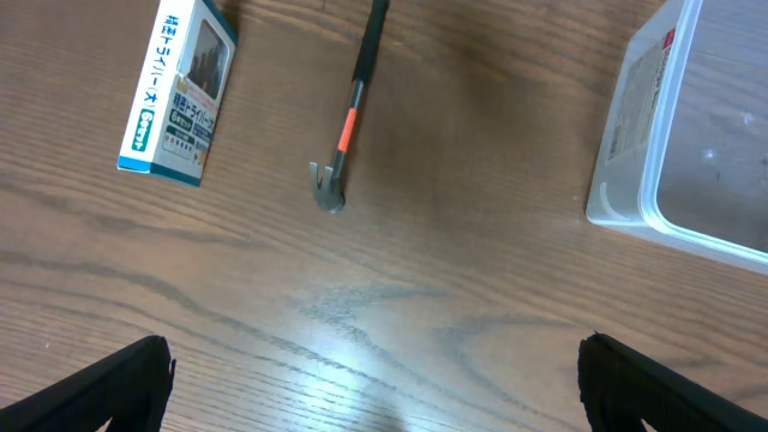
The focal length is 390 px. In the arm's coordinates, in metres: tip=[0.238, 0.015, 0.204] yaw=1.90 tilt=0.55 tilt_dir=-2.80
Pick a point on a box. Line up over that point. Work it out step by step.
Box: at (193, 41)
Where the gripper would land: (386, 286)
Error right in the picture ~ -0.132 m
Error up in the picture ~ 0.168 m
Picture right, in the arm's axes = (cos(yaw), sin(yaw)) = (cos(1.90), sin(1.90)) = (-0.323, 0.946)
Picture up, in the arm's axes = (-sin(yaw), cos(yaw)) = (-0.946, -0.323)
Move = error right * picture right + error up * picture up = -0.132 * (-0.323, 0.946) + 0.168 * (-0.946, -0.323) = (-0.116, -0.179) m
New position = tip + move = (0.238, 0.015) + (-0.116, -0.179) = (0.122, -0.164) m
Length of the move = sqrt((-0.116)**2 + (-0.179)**2) = 0.213 m
Lined up before moving (within 0.02 m)? 0.213 >= 0.02, so no
